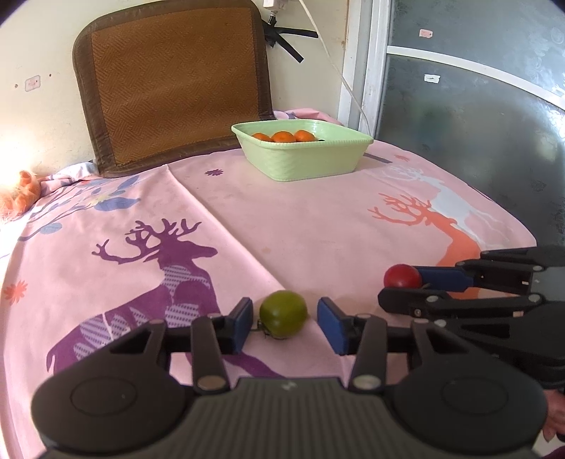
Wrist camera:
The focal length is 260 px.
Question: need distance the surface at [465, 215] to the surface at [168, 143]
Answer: Close to 20.0 inches.

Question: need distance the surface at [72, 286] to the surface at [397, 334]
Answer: Close to 8.9 inches.

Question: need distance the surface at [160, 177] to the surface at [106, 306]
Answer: Close to 8.8 inches.

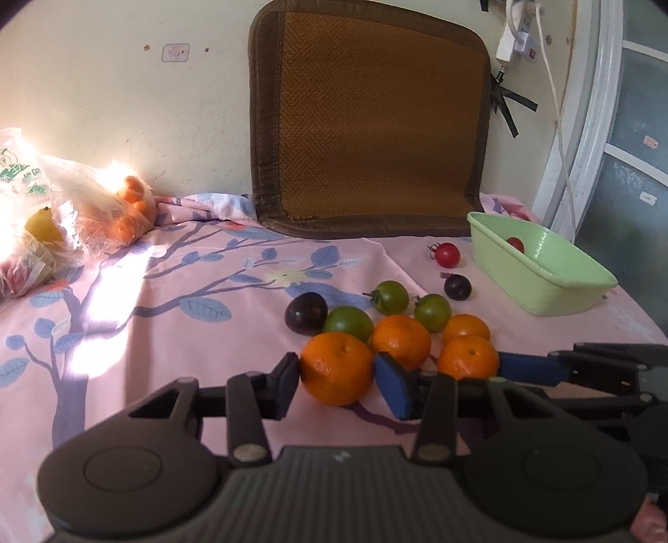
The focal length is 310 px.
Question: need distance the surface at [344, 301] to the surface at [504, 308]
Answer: Close to 6.2 inches.

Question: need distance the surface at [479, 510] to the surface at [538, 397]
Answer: Close to 1.9 inches.

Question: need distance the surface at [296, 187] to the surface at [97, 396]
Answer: Close to 13.2 inches.

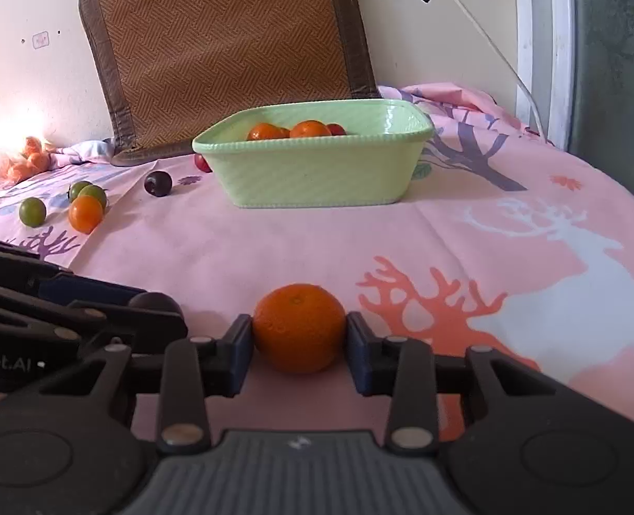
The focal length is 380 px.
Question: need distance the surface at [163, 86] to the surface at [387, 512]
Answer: Close to 21.7 inches.

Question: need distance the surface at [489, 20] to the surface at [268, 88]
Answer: Close to 13.7 inches.

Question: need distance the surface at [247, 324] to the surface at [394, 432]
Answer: Close to 3.0 inches.

